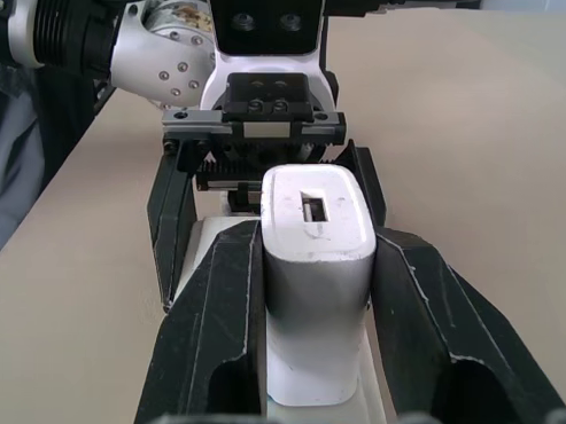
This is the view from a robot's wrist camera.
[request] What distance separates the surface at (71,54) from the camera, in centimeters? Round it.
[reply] 24 centimeters
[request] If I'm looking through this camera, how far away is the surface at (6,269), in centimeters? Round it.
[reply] 21 centimeters
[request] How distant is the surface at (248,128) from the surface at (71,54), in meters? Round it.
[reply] 0.13 meters
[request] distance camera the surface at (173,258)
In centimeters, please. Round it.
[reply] 14 centimeters
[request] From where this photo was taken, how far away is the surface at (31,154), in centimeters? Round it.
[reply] 77 centimeters
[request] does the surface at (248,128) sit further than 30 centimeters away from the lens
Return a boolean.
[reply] False
